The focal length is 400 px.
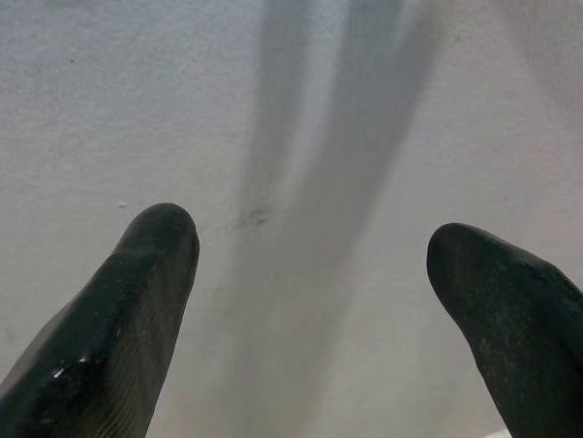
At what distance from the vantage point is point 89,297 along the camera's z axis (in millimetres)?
63

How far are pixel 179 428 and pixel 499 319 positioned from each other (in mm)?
407

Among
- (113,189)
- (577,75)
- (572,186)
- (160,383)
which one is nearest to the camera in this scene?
(160,383)

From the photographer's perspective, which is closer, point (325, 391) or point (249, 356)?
point (249, 356)

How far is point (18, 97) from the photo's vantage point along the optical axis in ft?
0.630

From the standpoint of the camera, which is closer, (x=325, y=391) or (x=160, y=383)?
(x=160, y=383)

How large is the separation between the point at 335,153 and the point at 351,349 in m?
0.225

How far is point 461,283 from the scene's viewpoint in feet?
0.295

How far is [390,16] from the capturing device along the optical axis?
22.2 cm

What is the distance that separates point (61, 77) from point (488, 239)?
20.2cm

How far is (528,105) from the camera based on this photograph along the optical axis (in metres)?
0.285

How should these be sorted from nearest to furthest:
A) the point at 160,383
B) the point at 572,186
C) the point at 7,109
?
the point at 160,383 → the point at 7,109 → the point at 572,186

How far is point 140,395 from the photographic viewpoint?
0.068 metres

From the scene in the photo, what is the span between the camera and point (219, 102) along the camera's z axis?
8.75 inches

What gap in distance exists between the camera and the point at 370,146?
26.8cm

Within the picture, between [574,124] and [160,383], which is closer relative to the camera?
[160,383]

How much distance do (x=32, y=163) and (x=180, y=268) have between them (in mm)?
173

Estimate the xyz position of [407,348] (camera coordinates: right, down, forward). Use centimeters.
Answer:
(12.7, 14.1, 42.9)

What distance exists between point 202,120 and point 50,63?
77 millimetres

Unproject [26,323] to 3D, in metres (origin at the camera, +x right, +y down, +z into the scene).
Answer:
(-0.181, 0.071, 0.269)

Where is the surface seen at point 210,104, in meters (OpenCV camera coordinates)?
(-0.045, -0.065, 0.222)

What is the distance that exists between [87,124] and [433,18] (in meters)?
0.204

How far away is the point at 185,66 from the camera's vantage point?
20.6cm
